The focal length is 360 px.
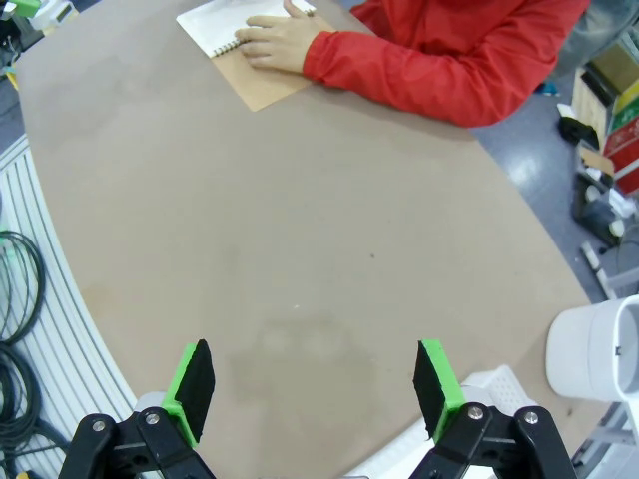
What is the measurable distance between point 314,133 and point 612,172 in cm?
196.7

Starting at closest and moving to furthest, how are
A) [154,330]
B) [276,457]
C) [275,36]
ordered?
1. [276,457]
2. [154,330]
3. [275,36]

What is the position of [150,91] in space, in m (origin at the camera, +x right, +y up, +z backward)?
(-0.263, 0.242, -0.482)

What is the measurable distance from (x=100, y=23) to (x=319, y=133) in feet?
1.698

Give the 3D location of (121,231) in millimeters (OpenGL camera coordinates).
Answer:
(-261, 22, -426)

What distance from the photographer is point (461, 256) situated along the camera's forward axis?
17.92 inches

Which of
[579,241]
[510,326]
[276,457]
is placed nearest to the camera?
[276,457]

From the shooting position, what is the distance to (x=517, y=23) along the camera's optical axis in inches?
16.02

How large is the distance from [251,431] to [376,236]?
0.285m

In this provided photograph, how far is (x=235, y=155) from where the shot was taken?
18.28 inches

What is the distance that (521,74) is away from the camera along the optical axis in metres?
0.425

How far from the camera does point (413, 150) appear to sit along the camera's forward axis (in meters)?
0.489

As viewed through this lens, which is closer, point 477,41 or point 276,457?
point 276,457

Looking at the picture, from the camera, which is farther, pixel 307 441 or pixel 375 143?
pixel 375 143

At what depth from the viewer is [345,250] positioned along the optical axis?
0.444m

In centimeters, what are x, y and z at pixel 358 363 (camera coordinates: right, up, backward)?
(4.6, -13.7, -41.1)

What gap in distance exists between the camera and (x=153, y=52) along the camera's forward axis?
19.78 inches

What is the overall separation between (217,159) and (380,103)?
25.2cm

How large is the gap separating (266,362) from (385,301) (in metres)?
0.161

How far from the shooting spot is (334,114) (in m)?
0.493

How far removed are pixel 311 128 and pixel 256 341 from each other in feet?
0.959

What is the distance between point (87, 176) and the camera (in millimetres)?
440
